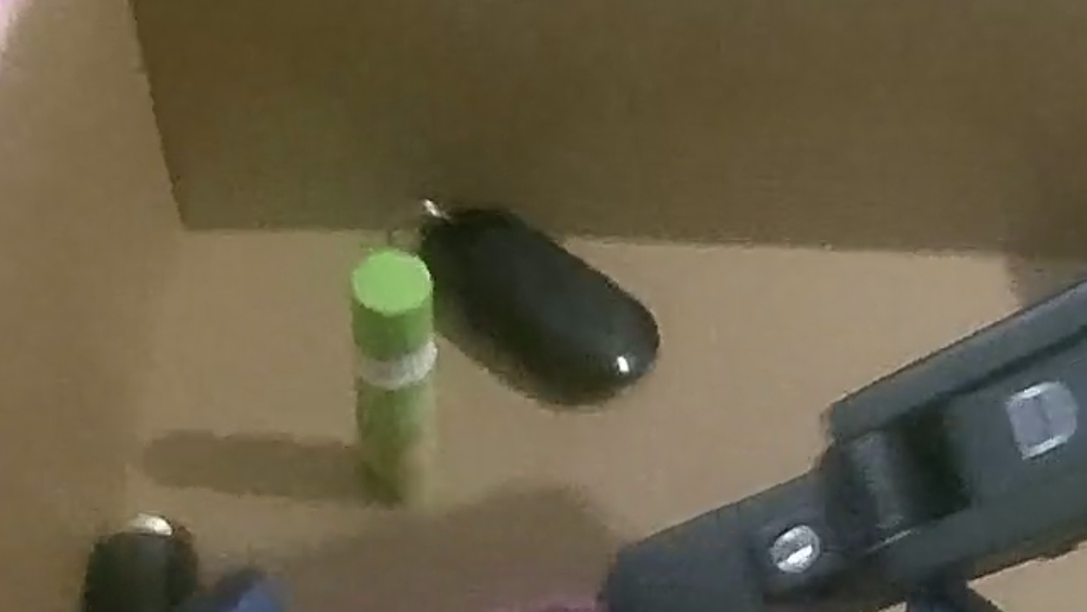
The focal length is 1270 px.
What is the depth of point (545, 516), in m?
0.265
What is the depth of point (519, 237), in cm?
29.6
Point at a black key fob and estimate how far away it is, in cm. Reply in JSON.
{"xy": [540, 306], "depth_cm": 28.6}
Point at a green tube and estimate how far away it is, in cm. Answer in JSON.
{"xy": [391, 379], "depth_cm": 23.1}
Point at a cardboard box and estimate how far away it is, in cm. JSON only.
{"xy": [729, 66], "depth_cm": 28.1}
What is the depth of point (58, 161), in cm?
21.2
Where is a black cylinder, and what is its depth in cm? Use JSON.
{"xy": [129, 577], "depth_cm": 22.2}
